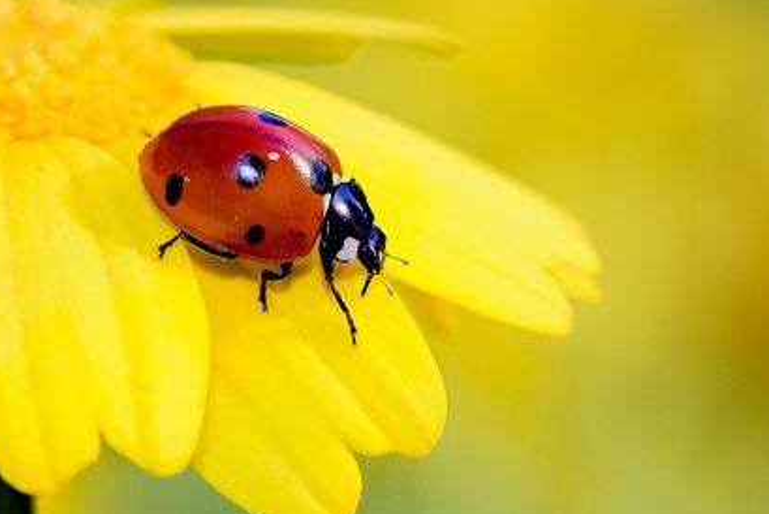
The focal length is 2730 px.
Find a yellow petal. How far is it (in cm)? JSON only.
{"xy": [431, 204], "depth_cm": 7.3}
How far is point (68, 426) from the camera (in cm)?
6.1
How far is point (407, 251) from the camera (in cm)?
7.0
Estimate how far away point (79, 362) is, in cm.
6.2
